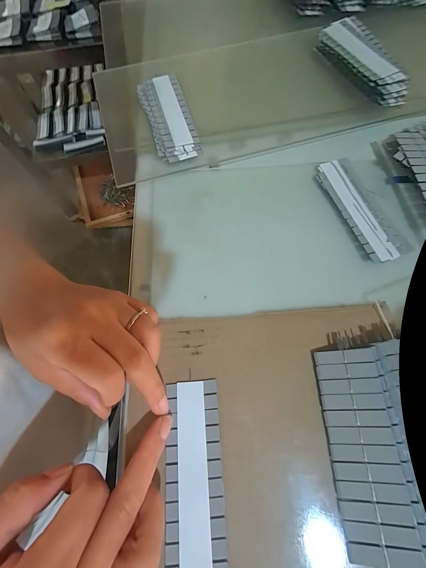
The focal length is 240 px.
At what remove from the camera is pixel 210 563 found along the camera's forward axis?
0.152 m

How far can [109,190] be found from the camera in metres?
0.998

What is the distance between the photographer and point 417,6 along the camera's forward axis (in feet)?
1.271

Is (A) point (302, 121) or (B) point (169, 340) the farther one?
(A) point (302, 121)

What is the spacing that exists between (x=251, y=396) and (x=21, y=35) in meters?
0.888

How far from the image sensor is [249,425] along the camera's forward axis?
0.603 ft

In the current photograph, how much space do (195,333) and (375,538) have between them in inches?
6.89

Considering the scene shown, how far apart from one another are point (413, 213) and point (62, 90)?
4.100ft

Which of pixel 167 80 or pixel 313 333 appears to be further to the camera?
pixel 167 80

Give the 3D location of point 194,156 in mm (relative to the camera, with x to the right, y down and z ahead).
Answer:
(-21, -141, 267)

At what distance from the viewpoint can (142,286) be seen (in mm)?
230

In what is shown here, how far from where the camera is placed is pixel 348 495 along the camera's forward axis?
16.3 centimetres

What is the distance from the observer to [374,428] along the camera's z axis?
16.9 centimetres

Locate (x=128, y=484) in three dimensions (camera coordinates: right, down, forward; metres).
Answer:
(-0.050, 0.118, 0.143)

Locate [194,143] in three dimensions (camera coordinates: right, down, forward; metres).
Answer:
(-0.021, -0.154, 0.266)

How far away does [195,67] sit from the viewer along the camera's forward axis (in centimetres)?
45.5

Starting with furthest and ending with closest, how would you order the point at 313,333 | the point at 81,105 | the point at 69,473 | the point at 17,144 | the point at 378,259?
the point at 81,105 → the point at 17,144 → the point at 378,259 → the point at 313,333 → the point at 69,473

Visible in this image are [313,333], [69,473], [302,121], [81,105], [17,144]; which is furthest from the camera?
[81,105]

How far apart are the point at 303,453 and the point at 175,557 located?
10.5cm

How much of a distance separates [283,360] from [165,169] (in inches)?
8.94

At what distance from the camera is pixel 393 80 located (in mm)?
280

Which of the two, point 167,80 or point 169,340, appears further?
point 167,80
